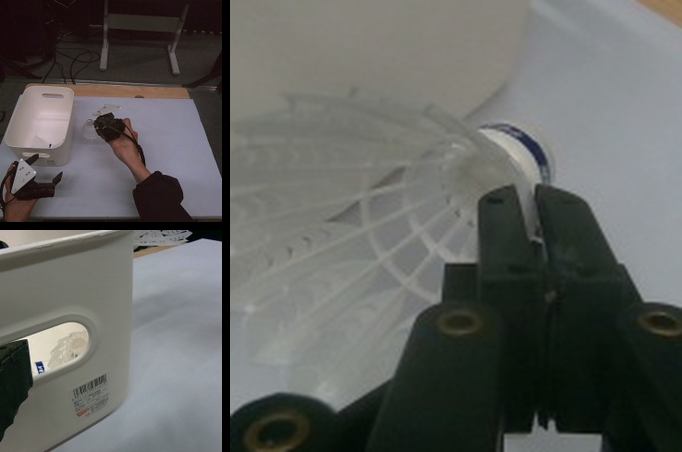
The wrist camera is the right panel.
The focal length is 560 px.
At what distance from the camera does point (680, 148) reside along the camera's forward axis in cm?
28.8

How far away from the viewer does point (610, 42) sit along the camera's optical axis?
323mm

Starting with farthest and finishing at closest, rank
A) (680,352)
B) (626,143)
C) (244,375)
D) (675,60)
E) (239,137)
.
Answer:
(675,60) > (626,143) > (244,375) > (239,137) > (680,352)

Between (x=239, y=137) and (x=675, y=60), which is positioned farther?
(x=675, y=60)

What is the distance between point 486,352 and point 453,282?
0.98 inches

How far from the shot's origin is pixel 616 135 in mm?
290

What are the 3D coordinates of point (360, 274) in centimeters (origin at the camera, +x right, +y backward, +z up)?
(-2.7, -16.1, -1.4)

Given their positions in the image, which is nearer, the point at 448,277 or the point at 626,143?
the point at 448,277

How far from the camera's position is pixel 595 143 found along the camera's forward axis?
28.6 centimetres

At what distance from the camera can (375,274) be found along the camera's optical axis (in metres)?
0.16

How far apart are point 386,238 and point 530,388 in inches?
3.56

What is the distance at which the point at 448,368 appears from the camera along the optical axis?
0.07 meters

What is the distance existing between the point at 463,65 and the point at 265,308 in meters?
0.13

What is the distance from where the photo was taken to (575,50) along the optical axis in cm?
31.8

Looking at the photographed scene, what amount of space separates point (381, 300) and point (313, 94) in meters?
0.07

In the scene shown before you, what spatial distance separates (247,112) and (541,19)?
0.739 ft

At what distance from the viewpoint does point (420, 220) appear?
0.16 meters

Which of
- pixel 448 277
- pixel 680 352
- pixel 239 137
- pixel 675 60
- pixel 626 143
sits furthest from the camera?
pixel 675 60

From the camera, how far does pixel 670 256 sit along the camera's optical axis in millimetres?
258

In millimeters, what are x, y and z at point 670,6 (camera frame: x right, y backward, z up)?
(148, -376, 152)

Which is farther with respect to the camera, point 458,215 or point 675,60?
point 675,60

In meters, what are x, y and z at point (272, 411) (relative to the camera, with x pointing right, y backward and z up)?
(-0.020, -0.062, -0.020)

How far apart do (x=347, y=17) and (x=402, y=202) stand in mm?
55
